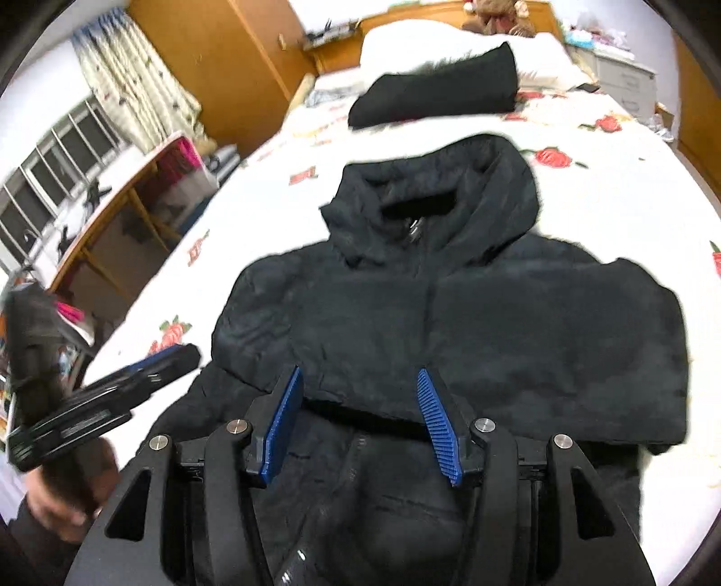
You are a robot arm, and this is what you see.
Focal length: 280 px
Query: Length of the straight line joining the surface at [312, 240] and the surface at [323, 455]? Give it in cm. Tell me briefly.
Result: A string stretched from the surface at [312, 240] to the surface at [323, 455] would measure 34.3 cm.
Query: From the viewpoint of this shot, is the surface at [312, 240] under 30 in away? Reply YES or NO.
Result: YES
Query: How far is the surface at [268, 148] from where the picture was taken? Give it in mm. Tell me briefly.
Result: Seen from the camera, the surface at [268, 148] lies at a depth of 999 mm.
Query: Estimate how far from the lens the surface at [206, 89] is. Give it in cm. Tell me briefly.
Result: The z-distance from the camera to the surface at [206, 89] is 108.8 cm.
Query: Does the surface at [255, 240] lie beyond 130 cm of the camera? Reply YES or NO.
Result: NO
